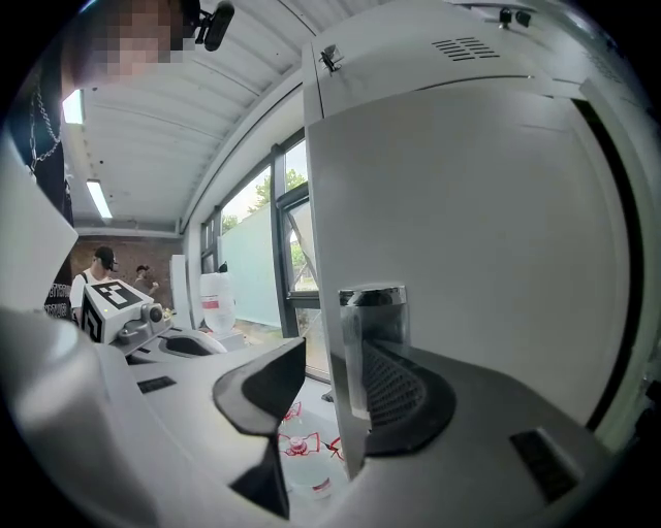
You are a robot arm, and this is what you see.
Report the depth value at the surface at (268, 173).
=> 60.1 inches
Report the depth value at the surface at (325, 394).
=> 36.1 inches
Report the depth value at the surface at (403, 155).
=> 4.1 inches
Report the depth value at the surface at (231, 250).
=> 78.3 inches
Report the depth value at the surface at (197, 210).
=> 89.0 inches
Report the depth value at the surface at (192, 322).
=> 97.3 inches
